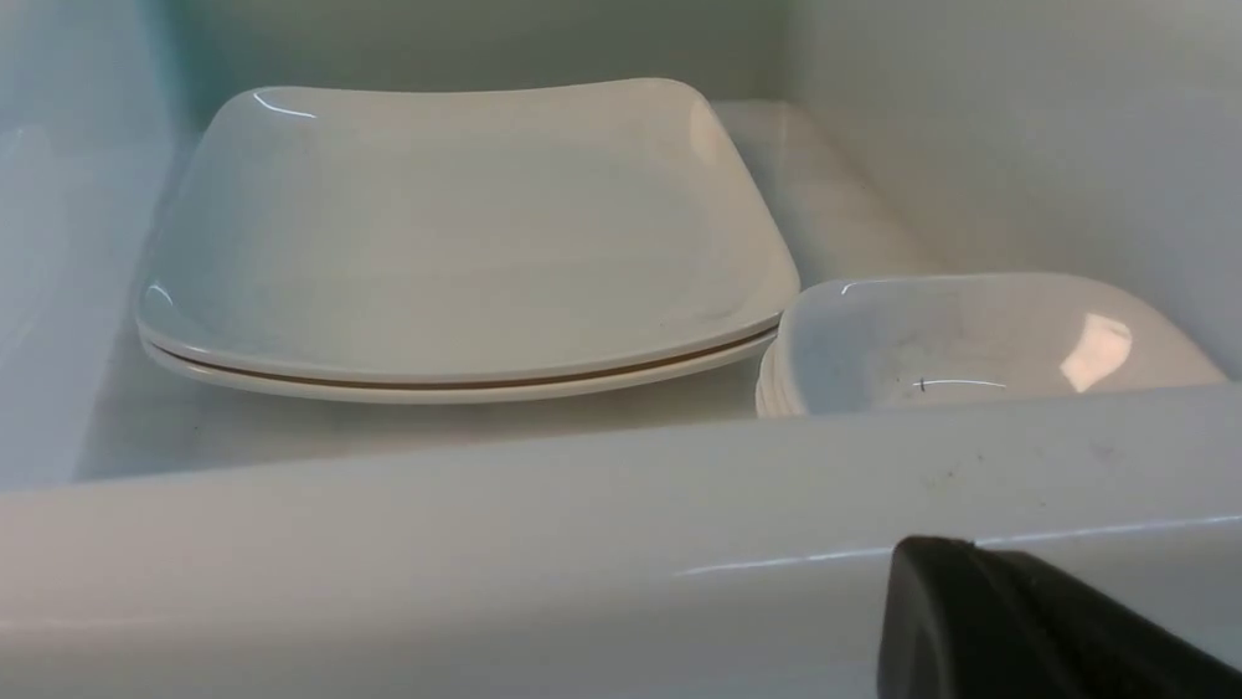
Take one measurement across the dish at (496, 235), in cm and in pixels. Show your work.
Physical span: about 24.2 cm
Opposite edges: (155, 241), (775, 226)
Span in the image = sqrt((775 - 155)^2 + (241 - 226)^2) = 620 px
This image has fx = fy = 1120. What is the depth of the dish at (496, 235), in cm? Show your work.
Depth = focal length * physical span / span in the image = 1120 * 24.2 / 620 = 43.7 cm
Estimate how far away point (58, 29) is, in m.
0.404
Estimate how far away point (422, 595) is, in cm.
13.8
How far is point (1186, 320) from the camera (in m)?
0.340
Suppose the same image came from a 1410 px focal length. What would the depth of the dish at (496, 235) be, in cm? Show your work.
Depth = focal length * physical span / span in the image = 1410 * 24.2 / 620 = 55.0 cm
